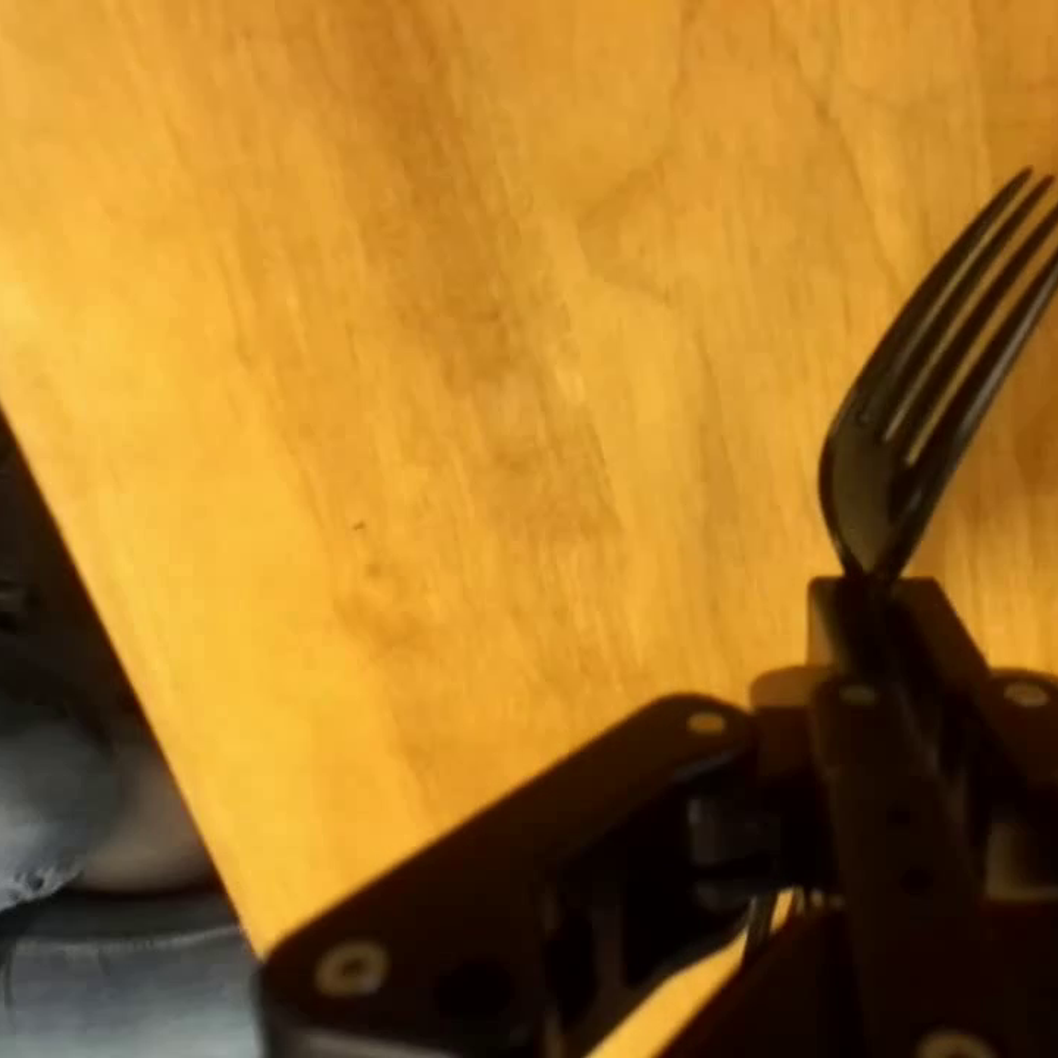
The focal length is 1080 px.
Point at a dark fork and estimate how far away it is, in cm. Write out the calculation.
Location: (867, 492)
Edge pixels: (837, 551), (1048, 175)
Apparent size = √((1048 - 837)² + (551 - 175)²) = 431 px
Real size ≈ 6.6 cm
Distance from the camera = focal length · real size / apparent size = 1080 · 6.6 / 431 = 16.5 cm
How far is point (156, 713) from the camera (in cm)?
28.2
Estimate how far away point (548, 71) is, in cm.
18.3
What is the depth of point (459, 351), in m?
0.211
